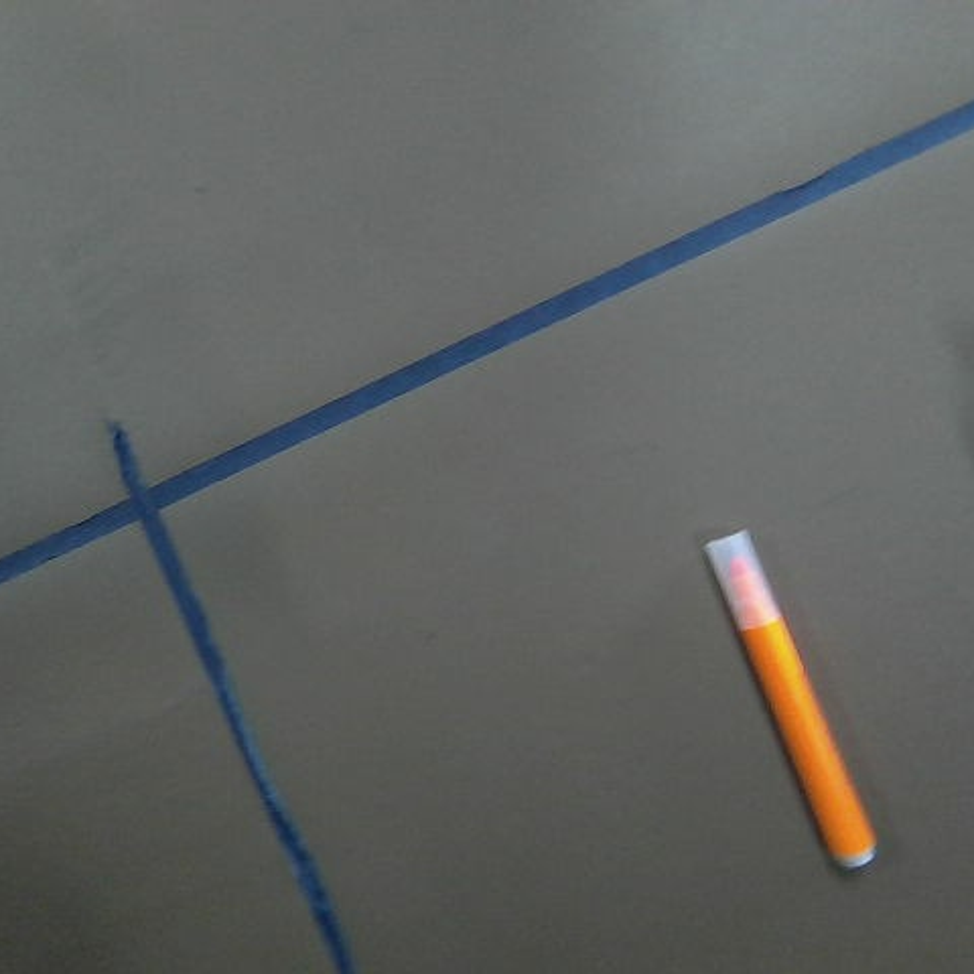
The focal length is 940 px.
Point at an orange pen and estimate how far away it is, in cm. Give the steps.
Position in the image: (772, 650)
Edge pixels: (725, 537), (861, 866)
Size in pixels = sqrt((861 - 725)^2 + (866 - 537)^2) = 356 px
Real size ≈ 13.4 cm
Distance = focal length * real size / size in pixels = 940 * 13.4 / 356 = 35.4 cm
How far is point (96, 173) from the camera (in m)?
0.404
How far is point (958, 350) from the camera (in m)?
0.366
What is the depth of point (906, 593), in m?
0.366
